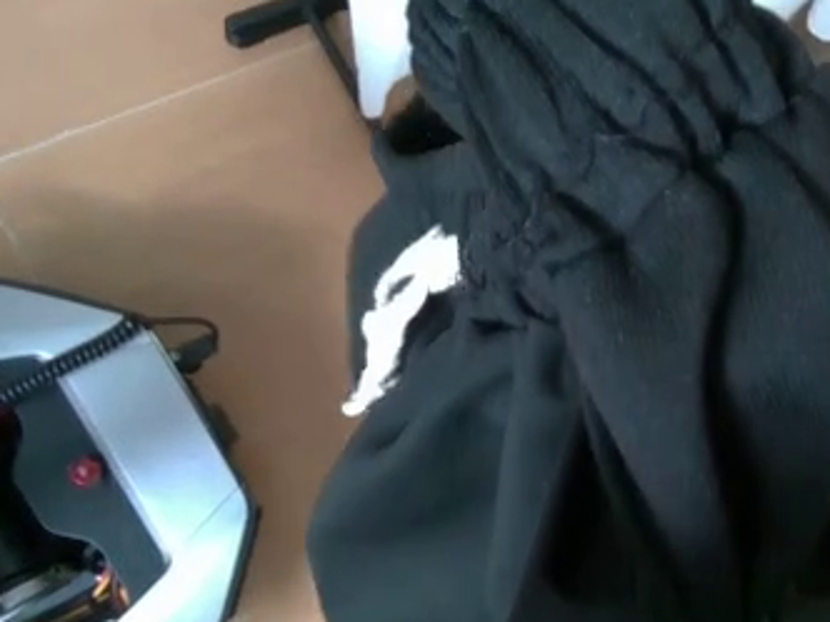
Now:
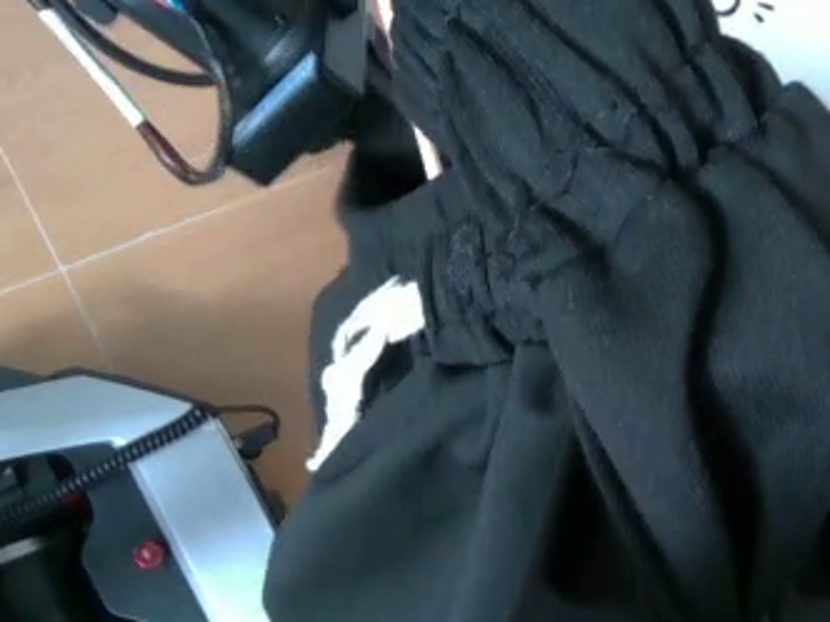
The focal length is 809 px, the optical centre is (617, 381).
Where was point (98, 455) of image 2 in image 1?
[23, 370]
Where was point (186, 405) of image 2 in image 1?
[116, 317]
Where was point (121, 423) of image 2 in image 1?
[46, 336]
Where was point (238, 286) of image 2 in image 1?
[168, 190]
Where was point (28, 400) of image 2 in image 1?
out of view
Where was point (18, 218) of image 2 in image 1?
out of view
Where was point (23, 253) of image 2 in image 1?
out of view
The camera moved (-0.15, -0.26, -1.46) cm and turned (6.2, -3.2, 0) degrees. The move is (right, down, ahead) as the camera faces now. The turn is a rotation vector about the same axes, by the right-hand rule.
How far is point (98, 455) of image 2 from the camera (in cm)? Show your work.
In image 1: (23, 370)
Lens distortion: too large to triangulate
Estimated depth ≈ 82.0 cm
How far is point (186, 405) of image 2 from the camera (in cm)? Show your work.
In image 1: (116, 317)
Lens distortion: small
With the camera's turn undone = (116, 317) rotated by (-6.2, 3.2, 0) degrees = (178, 405)
Disparity in x = 178 − 186 = -8 px, too small to triangulate
Estimated depth ≈ 85.3 cm
